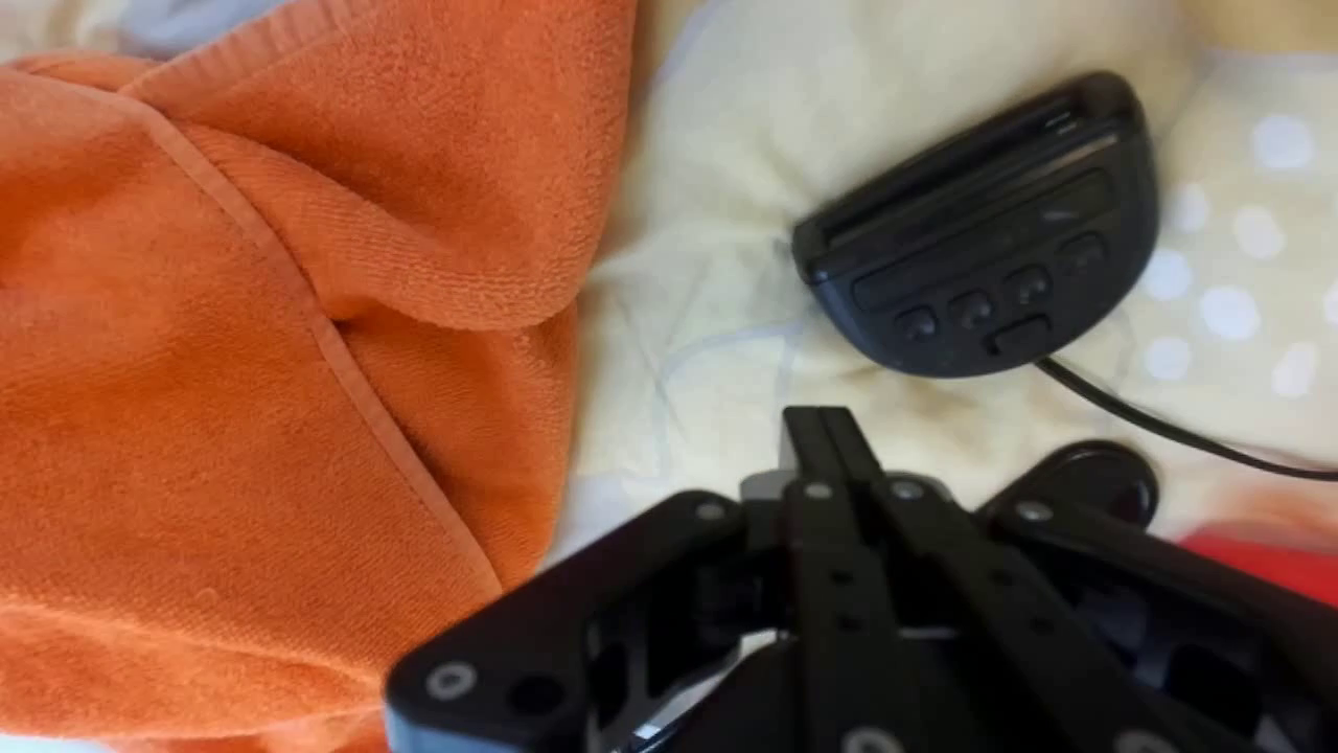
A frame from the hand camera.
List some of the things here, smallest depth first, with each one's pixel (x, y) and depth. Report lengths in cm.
black electronic device: [996, 247], 20.7 cm
orange towel: [286, 305], 24.1 cm
black oval object: [1111, 479], 25.9 cm

